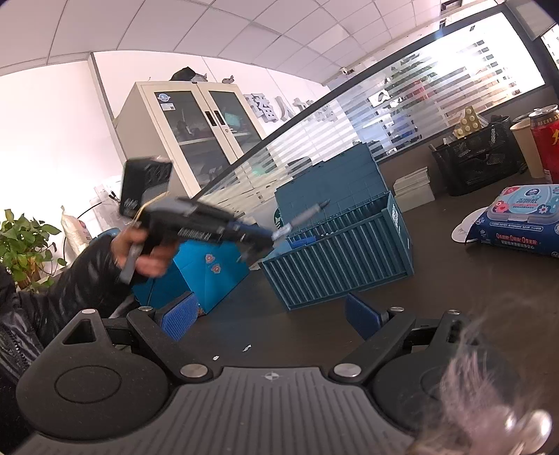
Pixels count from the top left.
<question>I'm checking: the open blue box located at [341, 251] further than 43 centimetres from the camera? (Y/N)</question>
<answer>N</answer>
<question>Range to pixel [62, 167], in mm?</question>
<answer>1095 millimetres</answer>
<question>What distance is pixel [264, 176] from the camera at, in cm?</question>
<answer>84.1 centimetres</answer>
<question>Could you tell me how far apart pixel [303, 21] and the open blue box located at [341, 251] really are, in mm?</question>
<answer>3281 millimetres</answer>
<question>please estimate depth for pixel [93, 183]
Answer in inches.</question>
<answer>48.4 inches</answer>
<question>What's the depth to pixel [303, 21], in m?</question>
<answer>2.371 metres</answer>
